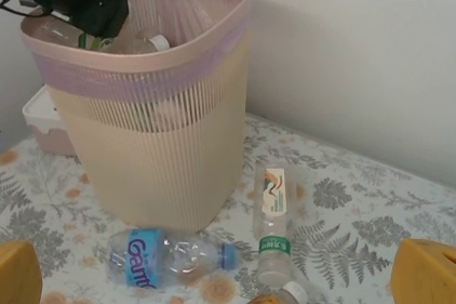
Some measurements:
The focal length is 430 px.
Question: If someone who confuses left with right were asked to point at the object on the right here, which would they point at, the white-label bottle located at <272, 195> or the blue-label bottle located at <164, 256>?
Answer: the blue-label bottle

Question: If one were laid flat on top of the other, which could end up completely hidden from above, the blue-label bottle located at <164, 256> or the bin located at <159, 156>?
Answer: the blue-label bottle

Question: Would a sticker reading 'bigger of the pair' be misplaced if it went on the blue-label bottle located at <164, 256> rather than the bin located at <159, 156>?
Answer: yes

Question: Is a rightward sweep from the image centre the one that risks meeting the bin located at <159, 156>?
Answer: no

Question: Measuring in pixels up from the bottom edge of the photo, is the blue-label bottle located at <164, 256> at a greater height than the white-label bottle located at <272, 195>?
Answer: no

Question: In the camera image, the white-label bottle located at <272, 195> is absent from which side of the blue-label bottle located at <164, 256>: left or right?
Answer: left

